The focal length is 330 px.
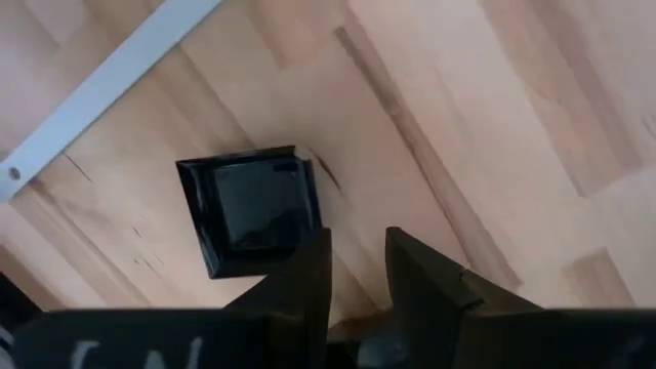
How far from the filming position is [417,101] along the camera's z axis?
0.458ft

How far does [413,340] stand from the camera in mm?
81

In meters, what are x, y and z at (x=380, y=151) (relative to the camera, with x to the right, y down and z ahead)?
(0.023, -0.017, 0.149)

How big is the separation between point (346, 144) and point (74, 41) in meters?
0.132

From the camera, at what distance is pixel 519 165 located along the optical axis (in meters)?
0.144

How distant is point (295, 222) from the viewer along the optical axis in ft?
0.536

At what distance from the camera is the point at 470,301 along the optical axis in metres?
0.061

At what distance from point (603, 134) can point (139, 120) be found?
0.206 metres

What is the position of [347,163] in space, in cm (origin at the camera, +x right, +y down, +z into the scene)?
(0.8, -1.1, 15.3)

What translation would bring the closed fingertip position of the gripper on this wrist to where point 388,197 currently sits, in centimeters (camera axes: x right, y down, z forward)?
(1.7, -1.5, 4.6)

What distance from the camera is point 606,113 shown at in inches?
5.27

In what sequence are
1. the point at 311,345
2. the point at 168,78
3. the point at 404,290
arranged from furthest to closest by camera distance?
1. the point at 168,78
2. the point at 404,290
3. the point at 311,345

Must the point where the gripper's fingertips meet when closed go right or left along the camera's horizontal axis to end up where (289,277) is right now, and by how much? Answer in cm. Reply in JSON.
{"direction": "left", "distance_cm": 1.9}

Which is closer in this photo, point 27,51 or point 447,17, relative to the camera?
point 447,17

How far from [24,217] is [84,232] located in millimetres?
36

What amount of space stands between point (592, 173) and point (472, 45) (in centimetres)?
7.7

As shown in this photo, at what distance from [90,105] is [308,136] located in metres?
0.107

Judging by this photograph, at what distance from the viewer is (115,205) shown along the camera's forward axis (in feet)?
0.574

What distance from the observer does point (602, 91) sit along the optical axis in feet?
0.432

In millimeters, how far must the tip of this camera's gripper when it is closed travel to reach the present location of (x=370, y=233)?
55

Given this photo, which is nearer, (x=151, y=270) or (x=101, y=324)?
(x=101, y=324)

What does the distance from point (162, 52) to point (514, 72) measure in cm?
15.0

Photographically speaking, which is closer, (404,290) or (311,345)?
(311,345)

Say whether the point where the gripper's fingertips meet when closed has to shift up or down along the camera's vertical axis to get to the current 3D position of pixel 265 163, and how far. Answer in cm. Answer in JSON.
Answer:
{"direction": "up", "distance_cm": 3.0}

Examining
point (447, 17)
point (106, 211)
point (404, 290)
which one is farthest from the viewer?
point (106, 211)

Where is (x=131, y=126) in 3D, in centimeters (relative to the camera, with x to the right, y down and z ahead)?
(-9.7, -3.0, 16.0)

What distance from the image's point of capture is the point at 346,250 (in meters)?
0.168
